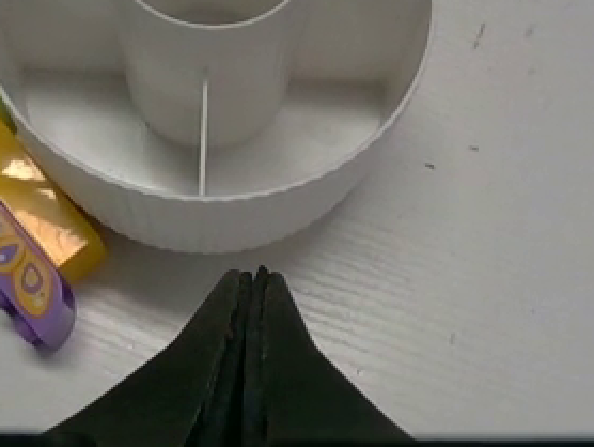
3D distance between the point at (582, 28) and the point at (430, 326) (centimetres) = 16
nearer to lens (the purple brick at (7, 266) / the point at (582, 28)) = purple brick at (7, 266)
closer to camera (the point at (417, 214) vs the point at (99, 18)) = point at (99, 18)
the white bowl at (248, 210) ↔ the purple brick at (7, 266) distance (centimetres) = 10
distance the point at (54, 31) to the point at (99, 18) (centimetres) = 2
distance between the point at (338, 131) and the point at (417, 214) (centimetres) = 5
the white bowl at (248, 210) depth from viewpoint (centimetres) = 25
